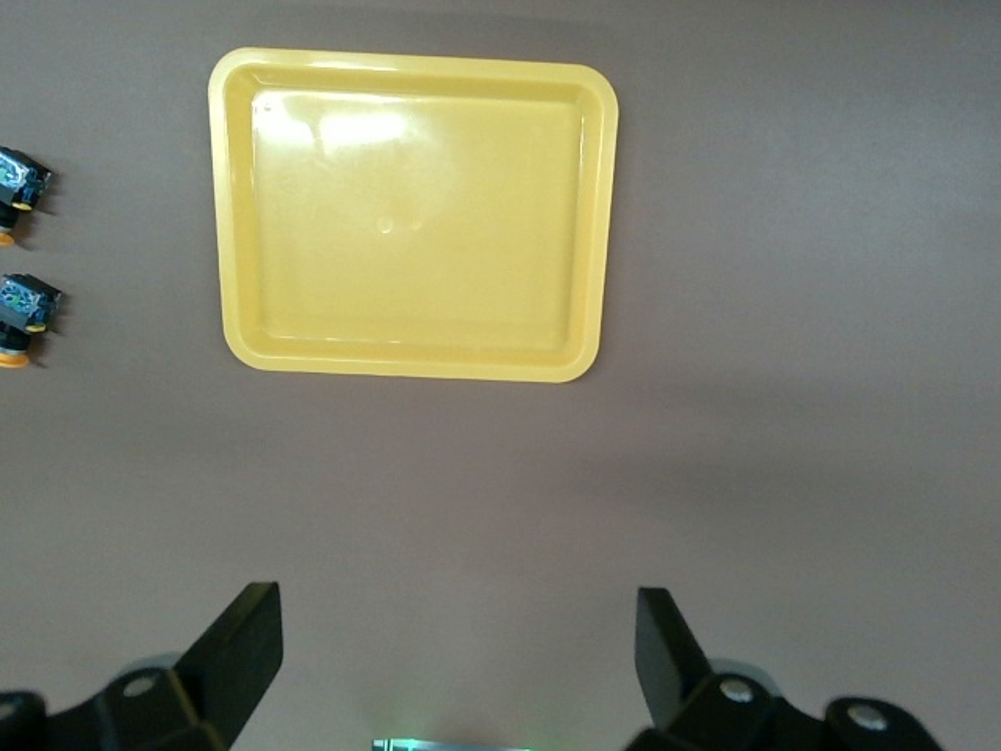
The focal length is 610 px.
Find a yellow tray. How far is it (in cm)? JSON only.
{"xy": [412, 204], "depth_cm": 53.7}
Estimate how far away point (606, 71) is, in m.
0.512
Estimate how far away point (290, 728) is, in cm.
67.1
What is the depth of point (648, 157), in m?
0.529
